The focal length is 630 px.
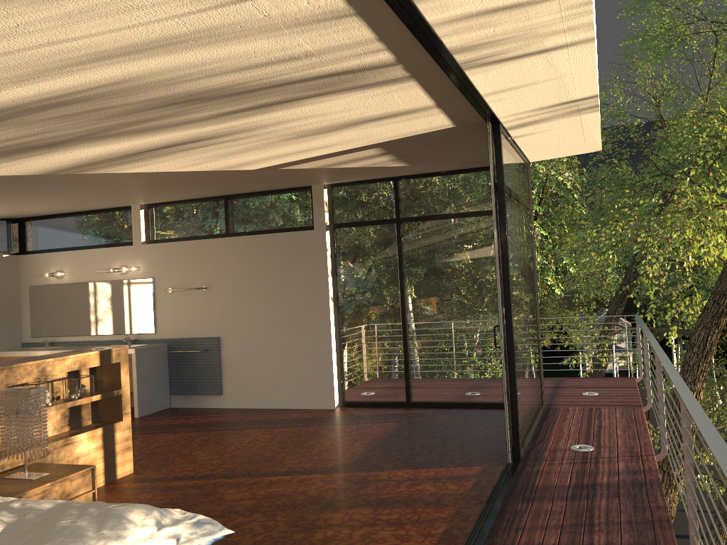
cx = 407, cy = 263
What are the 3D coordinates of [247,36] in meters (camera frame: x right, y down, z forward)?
(-0.65, -0.93, 2.57)

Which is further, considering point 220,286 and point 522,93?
point 220,286

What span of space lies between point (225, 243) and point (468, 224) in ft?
9.40

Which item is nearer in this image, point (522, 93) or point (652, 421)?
point (522, 93)

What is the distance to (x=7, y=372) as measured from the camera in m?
3.89

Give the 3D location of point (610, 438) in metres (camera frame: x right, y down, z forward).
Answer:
(1.62, 1.40, 5.02)

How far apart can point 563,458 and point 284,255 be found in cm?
385

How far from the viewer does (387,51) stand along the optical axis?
301 cm

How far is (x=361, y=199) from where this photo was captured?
690 cm

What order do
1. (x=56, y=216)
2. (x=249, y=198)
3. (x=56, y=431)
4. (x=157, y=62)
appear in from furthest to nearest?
(x=56, y=216) > (x=249, y=198) > (x=56, y=431) > (x=157, y=62)

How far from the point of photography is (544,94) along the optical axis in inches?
168

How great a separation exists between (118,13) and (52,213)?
685 cm

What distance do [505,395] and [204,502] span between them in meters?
2.15

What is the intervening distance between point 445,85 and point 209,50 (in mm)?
1482

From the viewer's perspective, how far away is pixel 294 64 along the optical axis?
2941 millimetres

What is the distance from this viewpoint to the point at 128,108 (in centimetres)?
304

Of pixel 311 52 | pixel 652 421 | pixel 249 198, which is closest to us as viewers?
pixel 311 52

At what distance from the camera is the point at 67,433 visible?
14.7 ft

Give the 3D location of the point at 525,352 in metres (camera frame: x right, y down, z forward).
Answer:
(0.98, 0.74, 5.21)

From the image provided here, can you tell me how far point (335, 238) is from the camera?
6.99m

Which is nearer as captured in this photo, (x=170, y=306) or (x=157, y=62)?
(x=157, y=62)

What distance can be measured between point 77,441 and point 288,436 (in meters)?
1.87

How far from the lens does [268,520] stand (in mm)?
3681
